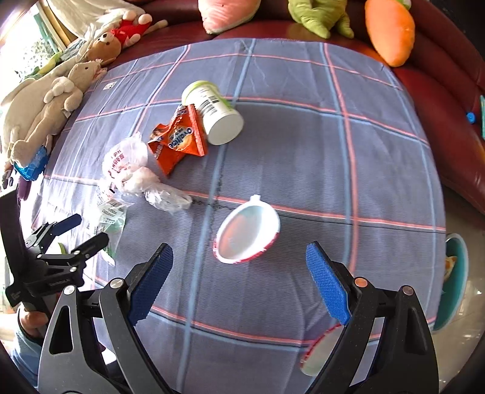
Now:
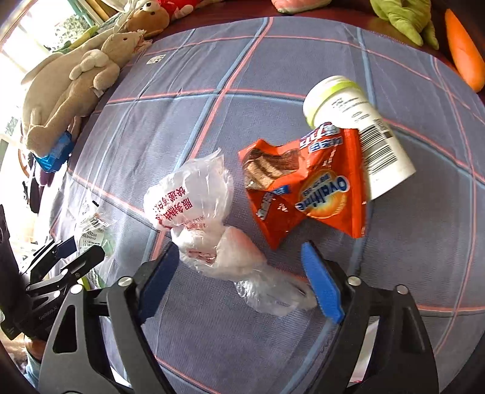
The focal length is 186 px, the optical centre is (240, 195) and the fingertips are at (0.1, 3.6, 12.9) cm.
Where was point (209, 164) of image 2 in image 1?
[133, 138]
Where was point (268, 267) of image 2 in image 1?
[161, 184]
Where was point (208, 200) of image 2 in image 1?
[132, 155]
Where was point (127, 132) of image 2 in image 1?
[91, 138]
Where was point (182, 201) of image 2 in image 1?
[119, 155]
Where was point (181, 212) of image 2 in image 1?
[119, 161]
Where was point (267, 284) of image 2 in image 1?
[162, 194]
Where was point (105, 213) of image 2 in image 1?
[77, 191]
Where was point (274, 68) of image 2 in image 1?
[181, 83]
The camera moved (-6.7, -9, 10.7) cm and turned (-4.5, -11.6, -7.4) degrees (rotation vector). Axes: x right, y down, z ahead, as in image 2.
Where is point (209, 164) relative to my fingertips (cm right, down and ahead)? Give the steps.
Same point in image 1: (133, 138)
Lens distortion: too large to triangulate
Depth by eye ≈ 12.6 cm
Right of the camera = (x - centre x) · depth / focal length = (209 - 240) · 12.6 / 186 = -2.1 cm
Down from the camera = (y - centre y) · depth / focal length = (164 - 195) · 12.6 / 186 = -2.1 cm
From the fingertips = (right, down, depth) - fingertips = (-2.1, -2.1, 12.6) - (0.1, 3.6, 12.9) = (-2.2, -5.7, -0.3) cm
Between the fingers? no
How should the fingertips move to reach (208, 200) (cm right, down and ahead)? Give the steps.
Same point in image 1: (132, 155)
Lens distortion: too large to triangulate
Depth by eye ≈ 12.0 cm
Right of the camera = (x - centre x) · depth / focal length = (208 - 240) · 12.0 / 186 = -2.1 cm
Down from the camera = (y - centre y) · depth / focal length = (200 - 195) · 12.0 / 186 = 0.3 cm
From the fingertips = (right, down, depth) - fingertips = (-2.1, 0.3, 12.0) - (0.1, 3.6, 12.9) = (-2.2, -3.3, -0.9) cm
Between the fingers? no
